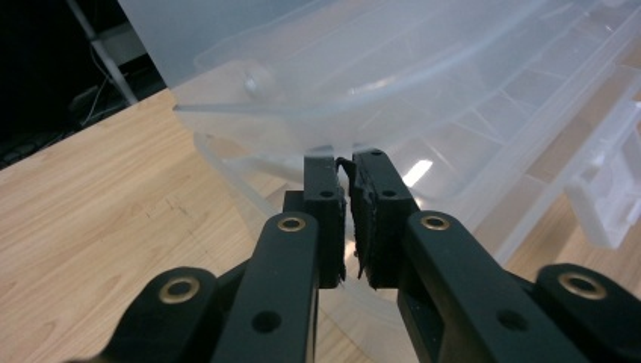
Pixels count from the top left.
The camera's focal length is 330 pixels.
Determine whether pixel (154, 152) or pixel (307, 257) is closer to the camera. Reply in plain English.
Pixel (307, 257) is closer to the camera.
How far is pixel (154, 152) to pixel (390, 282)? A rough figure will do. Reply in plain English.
Just about 34 cm.
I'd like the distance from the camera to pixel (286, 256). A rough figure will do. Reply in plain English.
Pixel (286, 256) sits about 7 cm away.
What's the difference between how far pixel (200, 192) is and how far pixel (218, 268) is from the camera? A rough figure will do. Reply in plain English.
Something like 6 cm.
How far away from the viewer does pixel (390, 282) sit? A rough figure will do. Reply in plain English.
It's 9 cm away.
